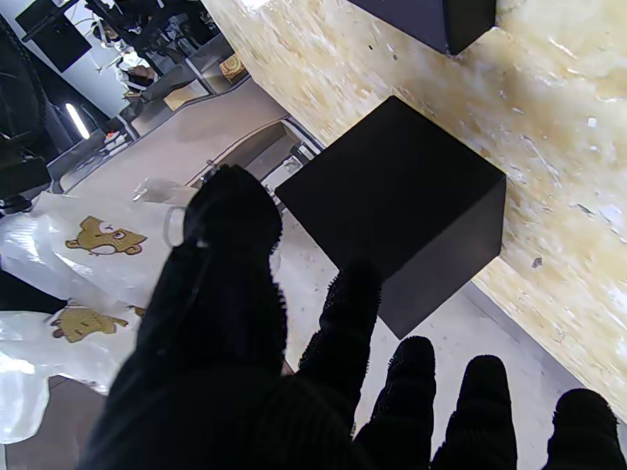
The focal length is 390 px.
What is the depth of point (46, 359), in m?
0.263
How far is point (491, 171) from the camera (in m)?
0.309
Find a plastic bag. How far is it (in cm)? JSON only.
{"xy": [73, 343], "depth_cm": 26.5}
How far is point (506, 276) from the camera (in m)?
0.464
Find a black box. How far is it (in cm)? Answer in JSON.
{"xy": [394, 200], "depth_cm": 32.0}
